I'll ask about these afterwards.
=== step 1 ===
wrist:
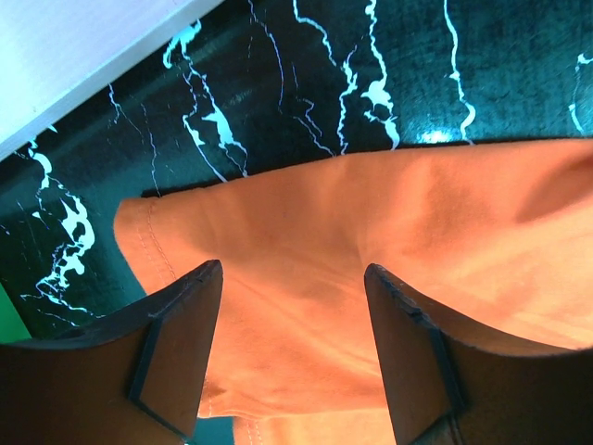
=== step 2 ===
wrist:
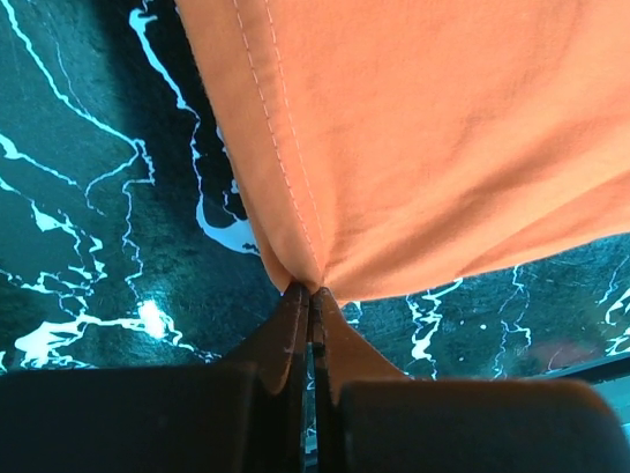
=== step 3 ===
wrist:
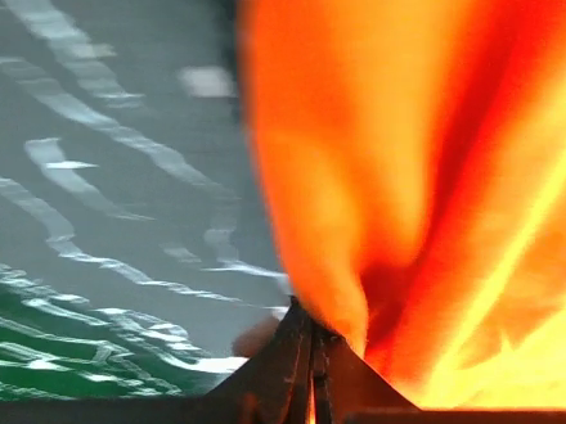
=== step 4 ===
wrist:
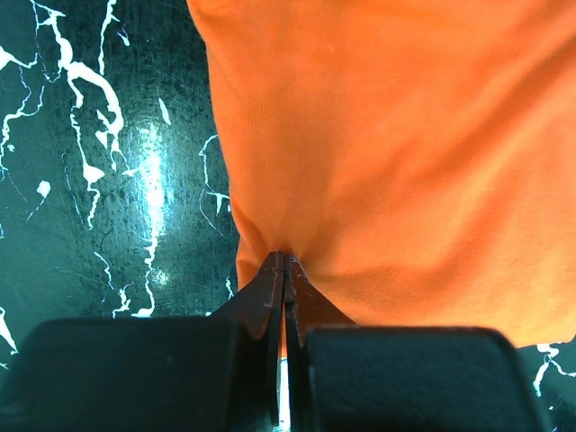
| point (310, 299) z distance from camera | 9.4 centimeters |
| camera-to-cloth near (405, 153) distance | 13.5 centimeters |
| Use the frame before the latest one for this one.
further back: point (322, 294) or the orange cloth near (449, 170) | Point (322, 294) |
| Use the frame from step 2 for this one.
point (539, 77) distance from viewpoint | 11.1 centimeters |
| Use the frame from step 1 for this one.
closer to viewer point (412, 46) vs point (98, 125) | Point (412, 46) |
